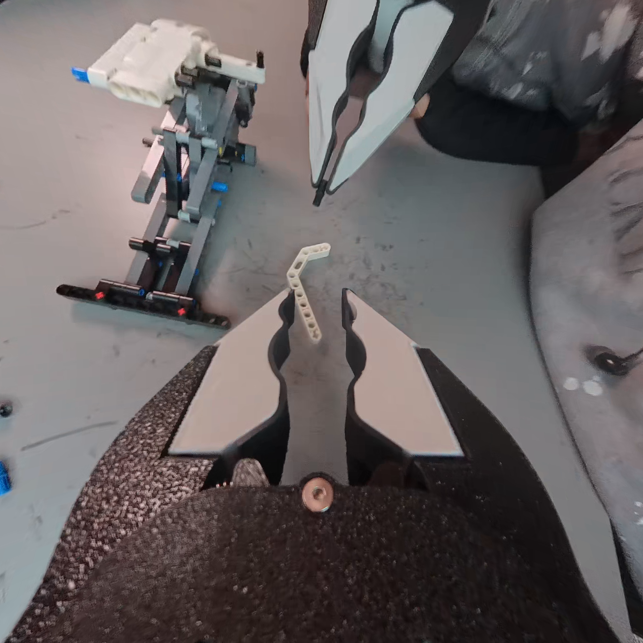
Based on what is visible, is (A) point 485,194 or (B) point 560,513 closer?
(B) point 560,513

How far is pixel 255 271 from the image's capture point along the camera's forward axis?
7.80 inches

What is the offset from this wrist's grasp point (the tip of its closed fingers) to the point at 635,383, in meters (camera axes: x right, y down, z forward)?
(0.181, 0.050, 0.003)

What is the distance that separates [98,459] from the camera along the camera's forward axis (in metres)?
0.143

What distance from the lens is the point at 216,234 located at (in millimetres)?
206

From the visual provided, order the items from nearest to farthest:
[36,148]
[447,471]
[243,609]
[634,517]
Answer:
[243,609] → [447,471] → [634,517] → [36,148]

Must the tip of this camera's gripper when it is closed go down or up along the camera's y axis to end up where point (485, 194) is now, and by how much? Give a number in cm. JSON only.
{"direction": "up", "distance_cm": 10.9}

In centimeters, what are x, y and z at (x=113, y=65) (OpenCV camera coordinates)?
(-9.7, -11.9, 12.6)

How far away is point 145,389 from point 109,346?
0.037m

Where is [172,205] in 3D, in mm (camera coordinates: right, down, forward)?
(-103, -80, 186)

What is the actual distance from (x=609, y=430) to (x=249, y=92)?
1.068 feet

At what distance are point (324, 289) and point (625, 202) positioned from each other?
0.213 meters

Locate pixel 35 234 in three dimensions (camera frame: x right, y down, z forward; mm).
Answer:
(-197, -60, 186)

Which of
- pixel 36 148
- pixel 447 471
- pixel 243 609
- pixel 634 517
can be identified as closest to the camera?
pixel 243 609

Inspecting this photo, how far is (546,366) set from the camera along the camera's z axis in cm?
19.8

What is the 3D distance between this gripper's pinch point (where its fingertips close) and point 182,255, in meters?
0.099

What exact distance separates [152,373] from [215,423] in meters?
0.120

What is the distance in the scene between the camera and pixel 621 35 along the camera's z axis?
0.712 ft

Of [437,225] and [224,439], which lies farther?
[437,225]

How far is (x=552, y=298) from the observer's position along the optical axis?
0.195 meters

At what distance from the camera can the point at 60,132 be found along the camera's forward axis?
0.731ft

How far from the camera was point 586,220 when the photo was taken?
0.647ft

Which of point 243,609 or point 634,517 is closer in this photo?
point 243,609

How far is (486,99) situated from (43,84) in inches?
16.63

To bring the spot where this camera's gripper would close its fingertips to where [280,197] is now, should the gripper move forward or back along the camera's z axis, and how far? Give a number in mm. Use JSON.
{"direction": "forward", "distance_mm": 75}

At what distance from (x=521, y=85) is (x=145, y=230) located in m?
0.356

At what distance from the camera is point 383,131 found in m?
0.154
